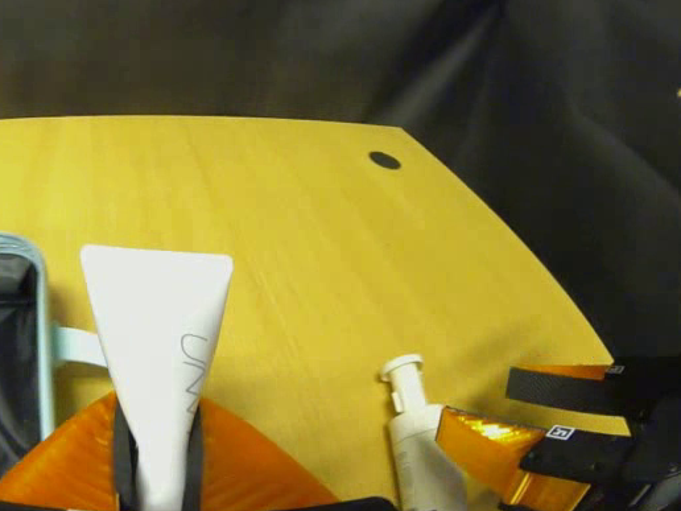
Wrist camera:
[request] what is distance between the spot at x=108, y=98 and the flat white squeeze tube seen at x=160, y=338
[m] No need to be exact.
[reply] 0.57 meters
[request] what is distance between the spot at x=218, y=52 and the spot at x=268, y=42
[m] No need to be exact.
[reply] 0.09 meters
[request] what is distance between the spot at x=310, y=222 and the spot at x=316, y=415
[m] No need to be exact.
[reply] 0.26 meters
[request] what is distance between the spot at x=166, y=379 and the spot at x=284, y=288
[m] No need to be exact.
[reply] 0.28 meters
